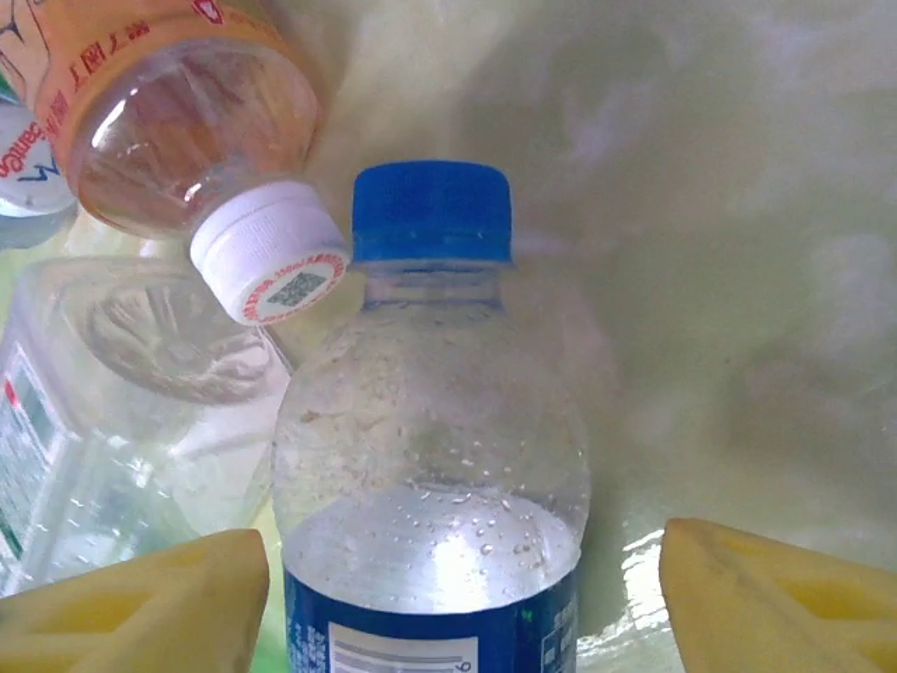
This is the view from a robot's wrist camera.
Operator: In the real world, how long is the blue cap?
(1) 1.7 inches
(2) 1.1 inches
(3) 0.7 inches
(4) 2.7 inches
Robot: 2
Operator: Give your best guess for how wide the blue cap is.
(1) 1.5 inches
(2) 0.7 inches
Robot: 2
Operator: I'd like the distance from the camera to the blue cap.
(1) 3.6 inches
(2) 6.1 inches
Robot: 1
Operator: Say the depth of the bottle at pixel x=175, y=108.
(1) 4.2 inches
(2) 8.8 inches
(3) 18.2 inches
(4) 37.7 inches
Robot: 1
